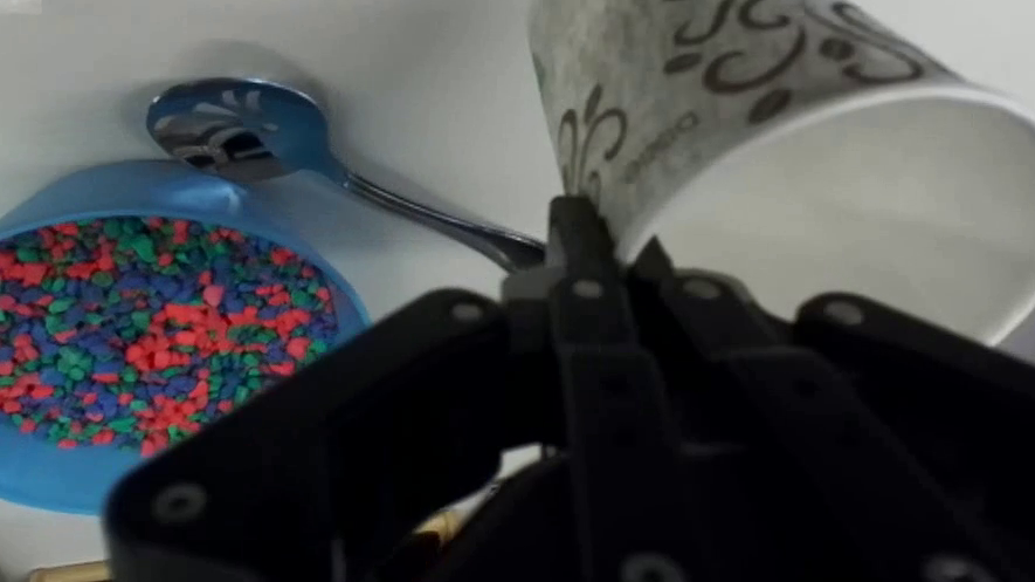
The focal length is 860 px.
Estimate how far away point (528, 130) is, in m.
0.367
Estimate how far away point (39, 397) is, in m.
0.341
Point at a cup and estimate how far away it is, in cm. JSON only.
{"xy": [771, 137], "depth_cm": 12.6}
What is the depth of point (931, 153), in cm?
17.0
